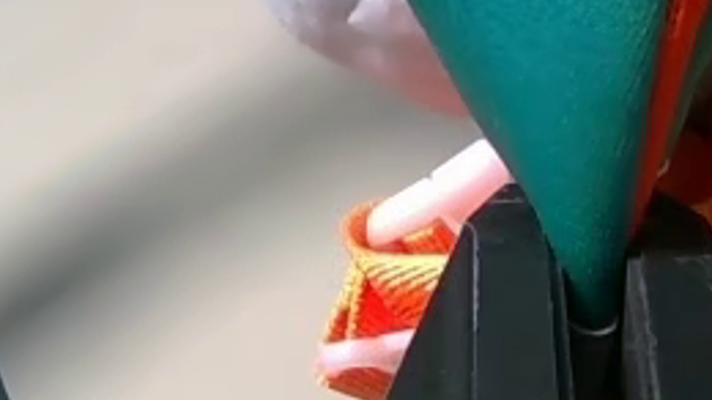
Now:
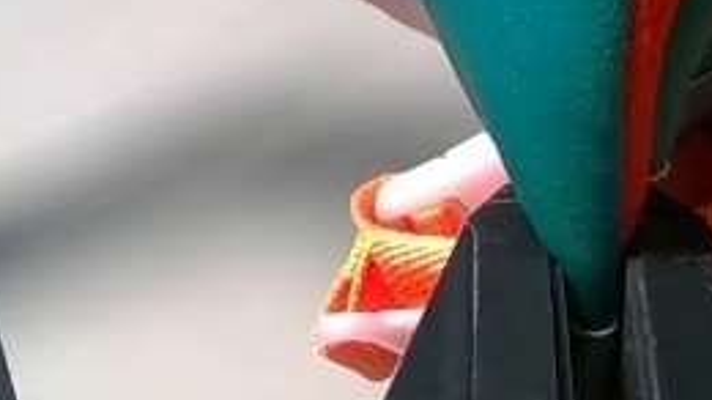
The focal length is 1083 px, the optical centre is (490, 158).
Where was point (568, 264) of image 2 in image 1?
[571, 261]
